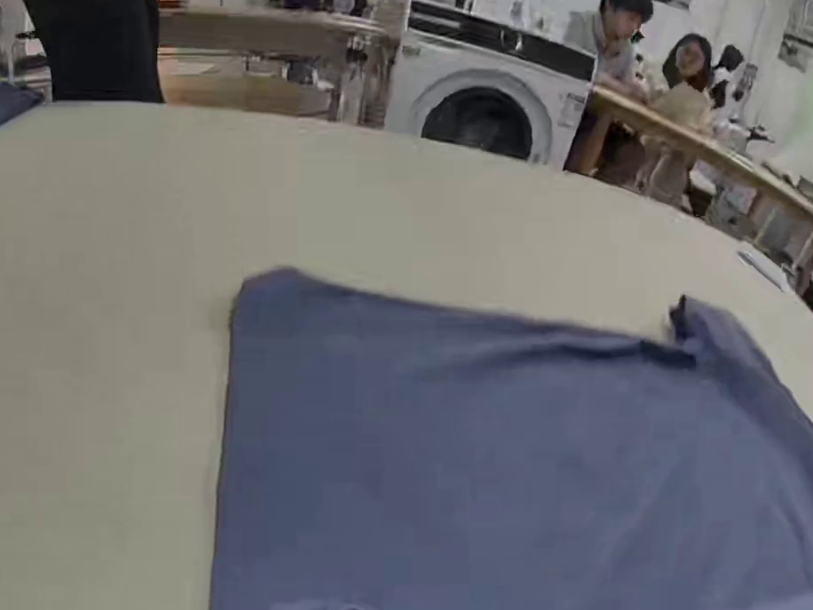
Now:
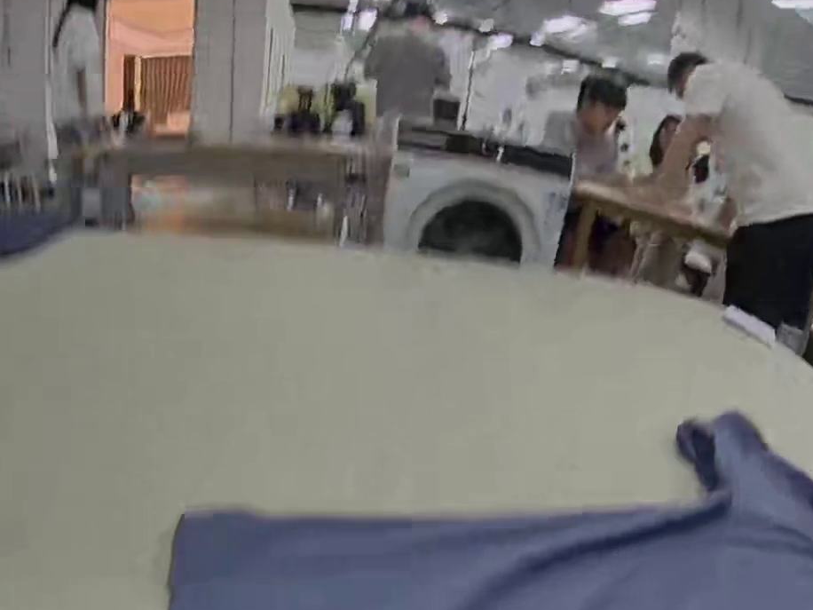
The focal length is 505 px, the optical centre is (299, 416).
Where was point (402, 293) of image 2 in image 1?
[413, 179]
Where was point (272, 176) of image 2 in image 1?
[266, 46]
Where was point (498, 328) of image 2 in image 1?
[516, 227]
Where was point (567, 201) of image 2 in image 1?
[585, 103]
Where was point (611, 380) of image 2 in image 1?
[633, 298]
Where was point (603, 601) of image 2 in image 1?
[632, 549]
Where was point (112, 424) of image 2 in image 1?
[92, 320]
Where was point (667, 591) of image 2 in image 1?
[692, 543]
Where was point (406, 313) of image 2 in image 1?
[418, 202]
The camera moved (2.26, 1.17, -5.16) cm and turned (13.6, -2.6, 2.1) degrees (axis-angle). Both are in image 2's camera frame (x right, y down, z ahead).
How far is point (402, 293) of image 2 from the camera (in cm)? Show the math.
In image 1: (413, 179)
Lens distortion: too large to triangulate
Estimated depth ~ 76.8 cm
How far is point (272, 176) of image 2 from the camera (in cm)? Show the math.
In image 1: (266, 46)
Lens distortion: too large to triangulate
Estimated depth ~ 146.6 cm
